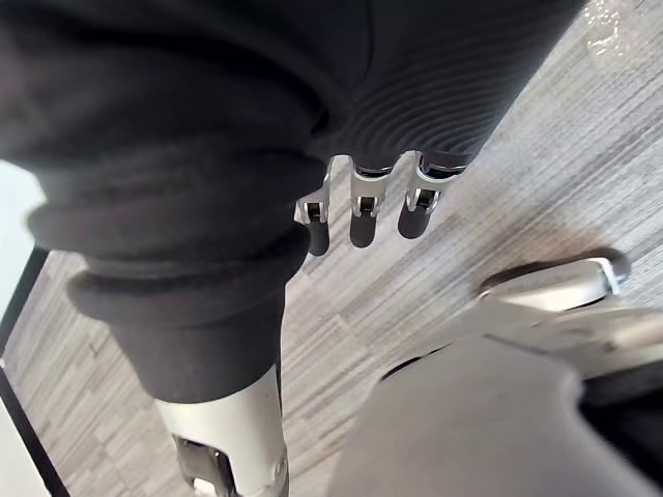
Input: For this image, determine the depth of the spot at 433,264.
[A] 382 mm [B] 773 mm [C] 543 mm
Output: C
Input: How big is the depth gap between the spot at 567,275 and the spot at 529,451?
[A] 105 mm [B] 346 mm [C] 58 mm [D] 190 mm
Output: B
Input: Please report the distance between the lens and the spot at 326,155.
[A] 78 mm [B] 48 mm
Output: A
